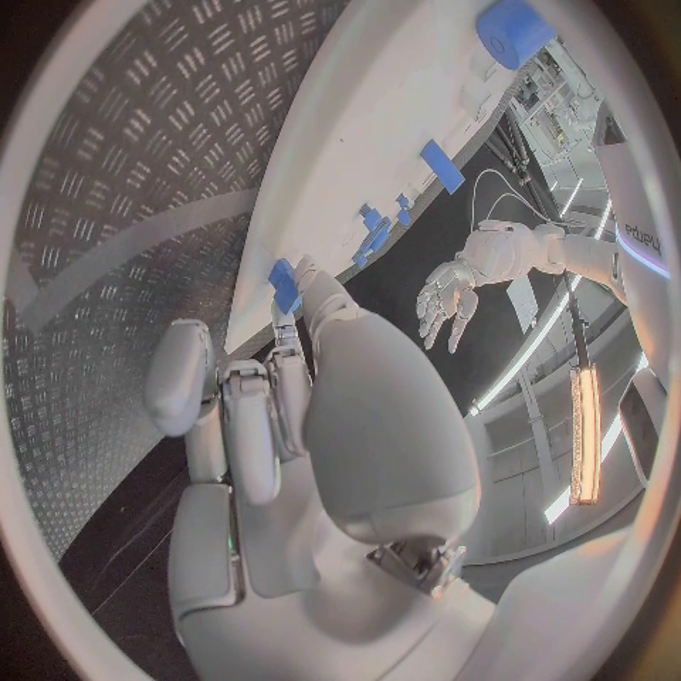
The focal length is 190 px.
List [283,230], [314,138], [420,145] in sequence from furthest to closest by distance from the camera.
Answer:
[420,145] > [283,230] > [314,138]

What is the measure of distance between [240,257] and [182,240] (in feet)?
0.127

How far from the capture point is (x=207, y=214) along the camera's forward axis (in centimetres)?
5.6

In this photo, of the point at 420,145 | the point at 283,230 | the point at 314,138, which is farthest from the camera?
the point at 420,145

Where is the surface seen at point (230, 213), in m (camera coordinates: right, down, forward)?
(-0.042, -0.041, 0.065)

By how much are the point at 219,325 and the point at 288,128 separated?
0.362ft

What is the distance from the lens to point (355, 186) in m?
0.094

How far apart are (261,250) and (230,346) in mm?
98

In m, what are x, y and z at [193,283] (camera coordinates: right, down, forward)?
(-0.065, -0.021, 0.074)

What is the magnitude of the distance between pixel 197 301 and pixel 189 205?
49mm

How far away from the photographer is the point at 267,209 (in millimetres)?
71

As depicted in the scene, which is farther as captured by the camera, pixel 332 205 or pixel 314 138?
pixel 332 205

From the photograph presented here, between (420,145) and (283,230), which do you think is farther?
(420,145)

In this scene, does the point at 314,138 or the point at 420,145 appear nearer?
the point at 314,138

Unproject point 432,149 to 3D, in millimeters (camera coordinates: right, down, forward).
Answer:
(72, -112, 104)

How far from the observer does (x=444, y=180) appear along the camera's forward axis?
0.361 ft

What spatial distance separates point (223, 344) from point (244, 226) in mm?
102

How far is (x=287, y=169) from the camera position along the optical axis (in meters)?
0.060

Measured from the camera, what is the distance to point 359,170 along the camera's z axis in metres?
0.082

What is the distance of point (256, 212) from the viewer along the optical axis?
0.074m

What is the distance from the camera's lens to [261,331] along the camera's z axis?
226 millimetres

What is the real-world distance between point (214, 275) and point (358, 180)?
0.279 ft

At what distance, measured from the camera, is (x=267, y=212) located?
0.072m
